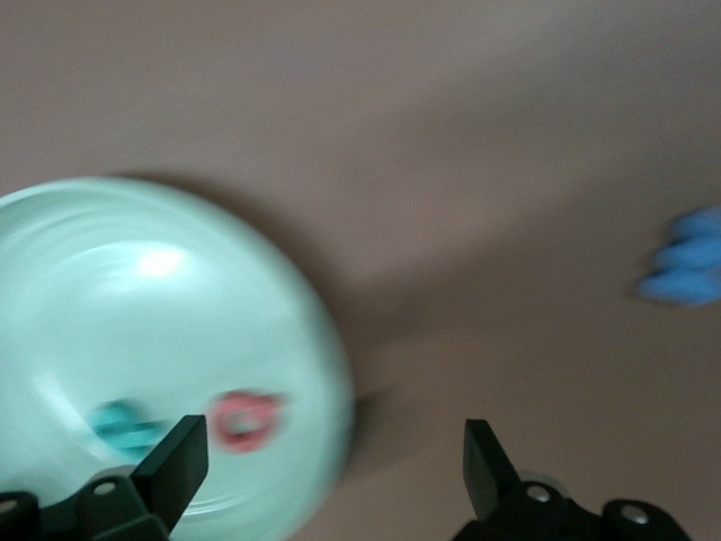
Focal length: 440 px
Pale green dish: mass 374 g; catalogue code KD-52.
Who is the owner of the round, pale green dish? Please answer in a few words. The photo cannot show that.
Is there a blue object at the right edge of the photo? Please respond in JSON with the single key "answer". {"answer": "yes"}
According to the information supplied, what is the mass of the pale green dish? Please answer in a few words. 374 g
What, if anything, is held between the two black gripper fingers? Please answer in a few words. Nothing is held.
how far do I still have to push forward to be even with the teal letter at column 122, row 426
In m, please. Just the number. 0.056
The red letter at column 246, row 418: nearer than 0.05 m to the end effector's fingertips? Nope.
